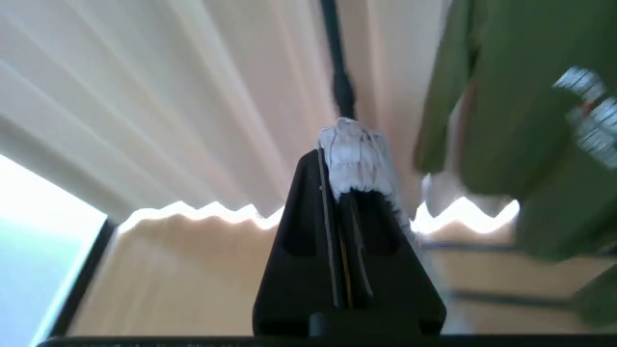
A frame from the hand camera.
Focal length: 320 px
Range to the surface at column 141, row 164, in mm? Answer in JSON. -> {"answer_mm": 1105}
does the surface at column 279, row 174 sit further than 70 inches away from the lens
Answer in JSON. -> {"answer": false}
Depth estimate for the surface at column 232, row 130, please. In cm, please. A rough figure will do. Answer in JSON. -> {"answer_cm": 88}
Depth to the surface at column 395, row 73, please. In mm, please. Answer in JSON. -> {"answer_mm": 653}
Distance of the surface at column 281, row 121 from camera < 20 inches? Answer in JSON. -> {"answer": false}
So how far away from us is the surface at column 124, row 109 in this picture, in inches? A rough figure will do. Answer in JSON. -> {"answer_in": 33}
